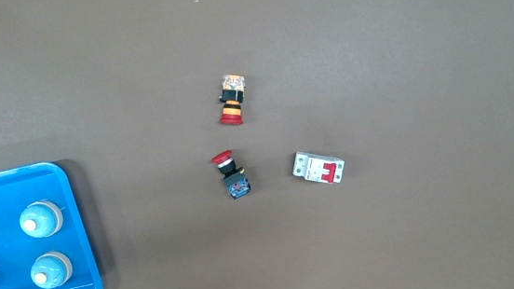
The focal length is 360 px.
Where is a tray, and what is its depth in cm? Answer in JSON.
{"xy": [4, 250], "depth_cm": 65.5}
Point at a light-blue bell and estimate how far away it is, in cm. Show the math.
Location: (41, 219)
Edges: (41, 200), (41, 237)
Span in the image = 237 - 200 = 37 px
True span ≈ 6.2 cm
Depth = focal length × true span / span in the image = 360 × 6.2 / 37 = 60.3 cm
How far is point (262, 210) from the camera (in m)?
0.639
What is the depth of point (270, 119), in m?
0.610
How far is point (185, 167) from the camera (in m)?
0.626
